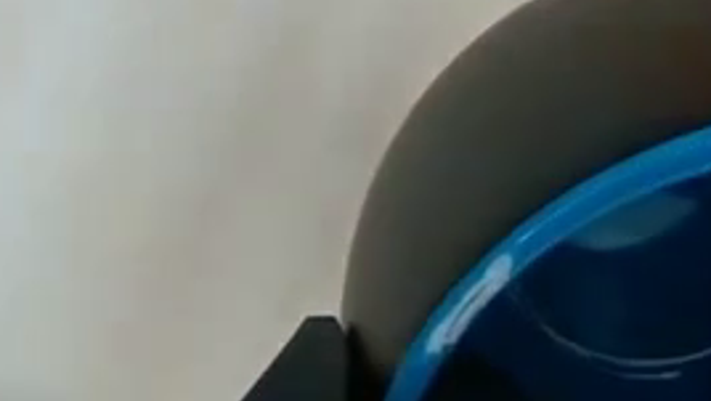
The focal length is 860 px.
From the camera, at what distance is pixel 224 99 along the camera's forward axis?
21.9 cm

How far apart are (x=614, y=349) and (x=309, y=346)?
0.251ft

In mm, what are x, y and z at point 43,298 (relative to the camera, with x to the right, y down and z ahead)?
(-81, 25, 216)

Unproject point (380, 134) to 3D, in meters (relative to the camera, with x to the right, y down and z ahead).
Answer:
(0.006, -0.017, 0.226)

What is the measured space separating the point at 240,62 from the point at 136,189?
42 mm

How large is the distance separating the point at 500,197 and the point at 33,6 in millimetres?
166

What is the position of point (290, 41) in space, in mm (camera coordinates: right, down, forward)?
(-17, -41, 221)

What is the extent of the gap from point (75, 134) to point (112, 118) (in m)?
0.010

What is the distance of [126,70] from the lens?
0.216 meters

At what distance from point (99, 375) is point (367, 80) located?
10.4 cm

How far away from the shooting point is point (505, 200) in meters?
0.084

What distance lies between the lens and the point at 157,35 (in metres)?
0.216

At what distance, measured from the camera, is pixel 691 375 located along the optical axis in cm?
15.1

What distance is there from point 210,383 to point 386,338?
5.76 inches

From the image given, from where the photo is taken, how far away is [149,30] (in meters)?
0.216

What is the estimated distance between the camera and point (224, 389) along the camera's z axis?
0.736 ft

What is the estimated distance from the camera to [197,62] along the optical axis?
218 mm

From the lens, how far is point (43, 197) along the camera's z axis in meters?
0.215
